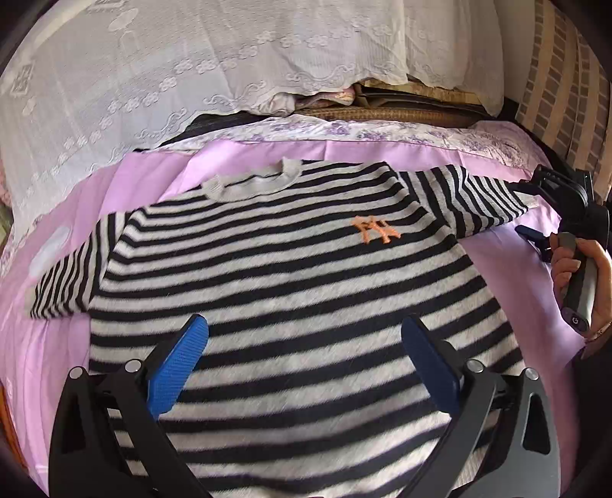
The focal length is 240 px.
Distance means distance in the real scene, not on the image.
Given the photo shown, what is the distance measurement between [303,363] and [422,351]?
10.0 centimetres

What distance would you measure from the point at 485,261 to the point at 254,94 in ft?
1.958

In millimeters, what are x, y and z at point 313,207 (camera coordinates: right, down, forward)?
(11, -54, 290)

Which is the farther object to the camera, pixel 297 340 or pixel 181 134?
pixel 181 134

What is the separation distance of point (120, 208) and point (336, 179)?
37.8cm

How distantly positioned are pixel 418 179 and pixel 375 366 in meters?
0.287

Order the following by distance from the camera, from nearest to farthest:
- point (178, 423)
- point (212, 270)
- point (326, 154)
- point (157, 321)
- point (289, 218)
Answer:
1. point (178, 423)
2. point (157, 321)
3. point (212, 270)
4. point (289, 218)
5. point (326, 154)

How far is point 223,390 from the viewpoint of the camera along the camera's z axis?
146 mm

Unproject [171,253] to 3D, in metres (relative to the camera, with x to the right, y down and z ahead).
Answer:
(-0.158, 0.003, 0.250)

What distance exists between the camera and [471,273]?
200mm

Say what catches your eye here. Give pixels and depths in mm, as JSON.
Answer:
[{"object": "sweater", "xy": [290, 276], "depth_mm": 219}]

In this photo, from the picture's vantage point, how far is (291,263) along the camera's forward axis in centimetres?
23.1

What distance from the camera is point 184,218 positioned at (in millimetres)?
300

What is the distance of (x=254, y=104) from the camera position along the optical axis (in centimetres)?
51.1

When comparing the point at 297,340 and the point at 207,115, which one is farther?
the point at 207,115

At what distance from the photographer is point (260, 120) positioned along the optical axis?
1.814ft

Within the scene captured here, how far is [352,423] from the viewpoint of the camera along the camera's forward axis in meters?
0.121

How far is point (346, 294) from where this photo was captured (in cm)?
20.2
